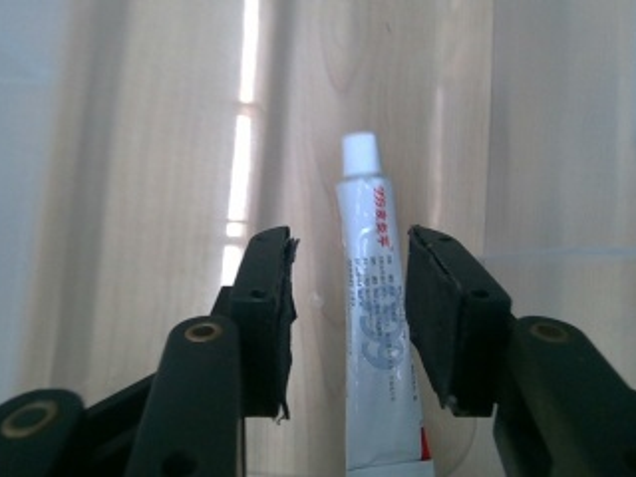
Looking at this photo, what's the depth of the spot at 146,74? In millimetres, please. 197
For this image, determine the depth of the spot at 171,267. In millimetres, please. 193
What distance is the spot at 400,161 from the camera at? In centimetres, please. 19.4
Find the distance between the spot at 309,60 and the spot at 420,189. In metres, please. 0.078
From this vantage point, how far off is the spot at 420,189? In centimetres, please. 19.3
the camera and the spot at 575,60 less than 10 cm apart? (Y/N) N
